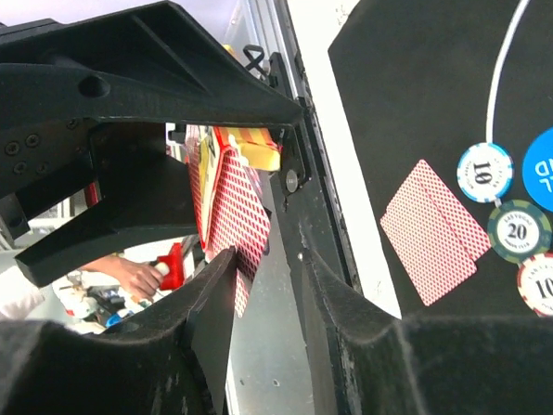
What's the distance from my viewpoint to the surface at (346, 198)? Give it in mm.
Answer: about 390 millimeters
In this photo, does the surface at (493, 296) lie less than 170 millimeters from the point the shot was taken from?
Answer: no
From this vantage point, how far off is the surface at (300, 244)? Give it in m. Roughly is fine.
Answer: about 0.48 meters
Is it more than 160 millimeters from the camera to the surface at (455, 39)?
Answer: yes
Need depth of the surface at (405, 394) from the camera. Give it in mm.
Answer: about 36 millimeters
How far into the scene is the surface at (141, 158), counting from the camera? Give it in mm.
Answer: about 210 millimeters
